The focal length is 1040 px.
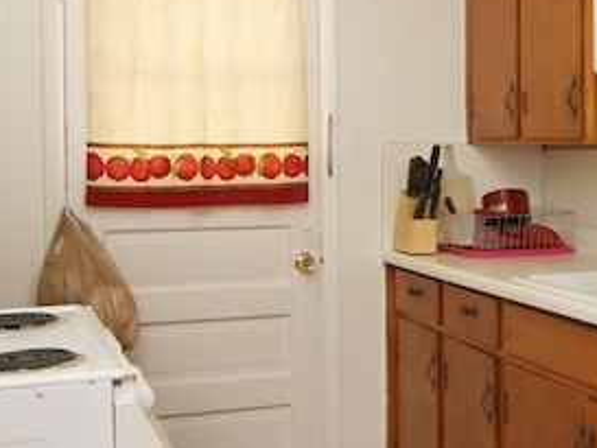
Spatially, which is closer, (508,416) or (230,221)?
(508,416)

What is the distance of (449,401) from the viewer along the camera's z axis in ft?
10.7

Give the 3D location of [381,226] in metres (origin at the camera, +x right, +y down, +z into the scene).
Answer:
(0.30, 0.01, 3.68)

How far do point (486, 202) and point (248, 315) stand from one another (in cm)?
92

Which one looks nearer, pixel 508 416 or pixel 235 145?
pixel 508 416

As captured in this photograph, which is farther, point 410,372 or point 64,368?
point 410,372

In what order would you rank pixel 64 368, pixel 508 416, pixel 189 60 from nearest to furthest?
pixel 64 368 < pixel 508 416 < pixel 189 60

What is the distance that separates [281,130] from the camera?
11.7 feet

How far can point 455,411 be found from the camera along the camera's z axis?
10.5 ft

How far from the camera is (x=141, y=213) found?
137 inches

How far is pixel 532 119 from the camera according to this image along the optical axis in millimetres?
3234

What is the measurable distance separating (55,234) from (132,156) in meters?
0.34

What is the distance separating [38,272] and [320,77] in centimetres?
112

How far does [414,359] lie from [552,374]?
0.95 m

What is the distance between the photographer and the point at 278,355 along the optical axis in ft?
12.0

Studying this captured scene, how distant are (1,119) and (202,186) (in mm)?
644

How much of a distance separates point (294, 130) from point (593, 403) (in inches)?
61.2

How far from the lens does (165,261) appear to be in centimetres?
352

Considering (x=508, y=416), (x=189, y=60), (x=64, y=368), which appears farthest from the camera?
(x=189, y=60)

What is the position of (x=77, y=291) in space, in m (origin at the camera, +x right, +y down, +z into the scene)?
(-0.66, 0.20, 3.30)

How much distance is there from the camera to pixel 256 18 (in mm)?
3522

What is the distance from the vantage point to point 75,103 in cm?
343

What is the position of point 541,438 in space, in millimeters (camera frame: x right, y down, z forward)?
(633, 561, 2682)
